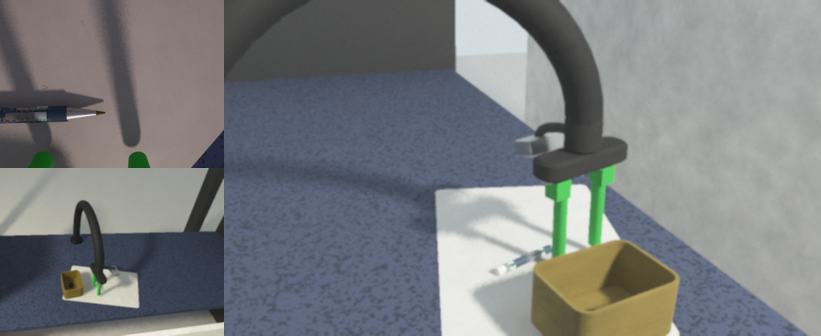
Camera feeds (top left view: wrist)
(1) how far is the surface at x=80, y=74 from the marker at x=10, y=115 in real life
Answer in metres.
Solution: I'd say 0.055 m.
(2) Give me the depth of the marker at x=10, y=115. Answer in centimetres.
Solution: It's roughly 12.4 cm from the lens.
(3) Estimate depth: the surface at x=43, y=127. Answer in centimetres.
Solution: That's 13.9 cm.
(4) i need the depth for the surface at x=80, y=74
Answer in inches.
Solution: It's about 5.1 in away.
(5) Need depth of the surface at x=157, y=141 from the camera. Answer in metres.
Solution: About 0.146 m from the camera.
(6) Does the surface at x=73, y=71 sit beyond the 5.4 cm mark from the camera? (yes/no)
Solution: Yes
